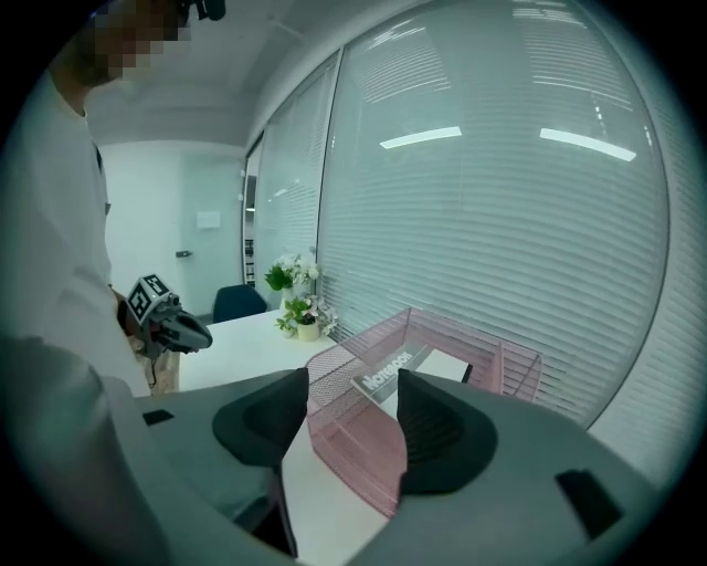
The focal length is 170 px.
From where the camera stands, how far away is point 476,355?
0.320m

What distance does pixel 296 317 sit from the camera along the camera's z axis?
2.112 feet

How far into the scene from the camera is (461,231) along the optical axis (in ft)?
1.124

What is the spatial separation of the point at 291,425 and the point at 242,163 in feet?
8.807

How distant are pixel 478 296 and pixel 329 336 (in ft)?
1.994

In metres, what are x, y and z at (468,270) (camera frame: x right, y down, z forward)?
(0.268, -0.031, 0.343)

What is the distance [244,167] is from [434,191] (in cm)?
247.1

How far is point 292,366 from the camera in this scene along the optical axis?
529 mm

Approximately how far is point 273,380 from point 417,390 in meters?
0.069

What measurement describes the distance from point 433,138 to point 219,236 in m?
2.414

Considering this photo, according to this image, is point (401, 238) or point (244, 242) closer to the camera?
point (401, 238)

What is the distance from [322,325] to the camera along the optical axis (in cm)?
69.9

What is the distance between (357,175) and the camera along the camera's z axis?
0.530m

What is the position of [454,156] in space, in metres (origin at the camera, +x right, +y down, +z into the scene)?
(0.247, -0.312, 0.313)

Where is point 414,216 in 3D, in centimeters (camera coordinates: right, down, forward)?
(16.4, -18.2, 41.7)

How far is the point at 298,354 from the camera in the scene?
23.31 inches

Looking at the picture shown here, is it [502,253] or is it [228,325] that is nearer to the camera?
[502,253]

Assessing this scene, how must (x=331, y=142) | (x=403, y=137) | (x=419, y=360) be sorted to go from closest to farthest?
(x=419, y=360) → (x=403, y=137) → (x=331, y=142)

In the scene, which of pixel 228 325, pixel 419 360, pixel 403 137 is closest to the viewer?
pixel 419 360

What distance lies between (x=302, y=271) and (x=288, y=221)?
17.29 inches

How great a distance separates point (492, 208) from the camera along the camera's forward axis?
0.936 ft

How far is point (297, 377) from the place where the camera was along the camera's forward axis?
0.259ft
